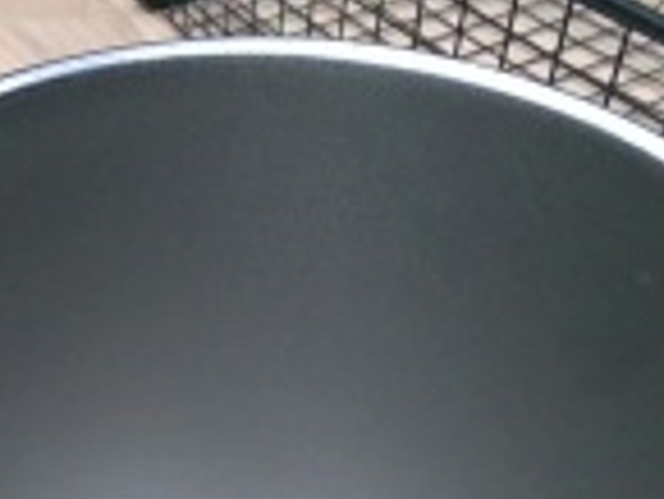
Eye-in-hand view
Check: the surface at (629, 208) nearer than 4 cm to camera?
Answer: No
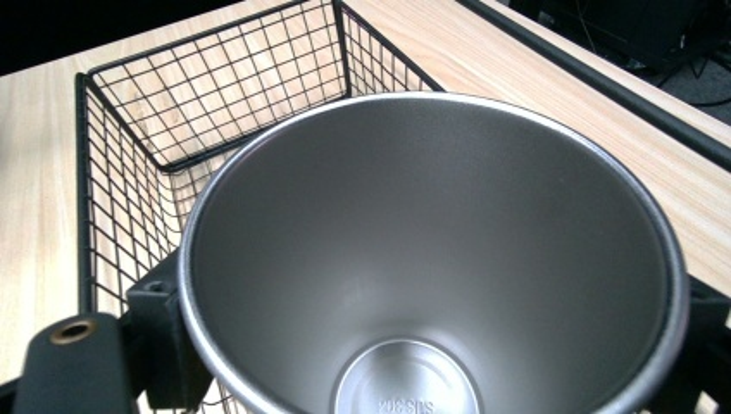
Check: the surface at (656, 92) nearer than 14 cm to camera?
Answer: No
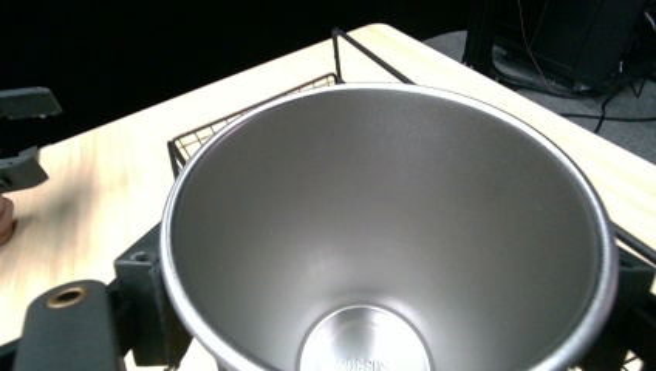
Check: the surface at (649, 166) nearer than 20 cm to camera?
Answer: No
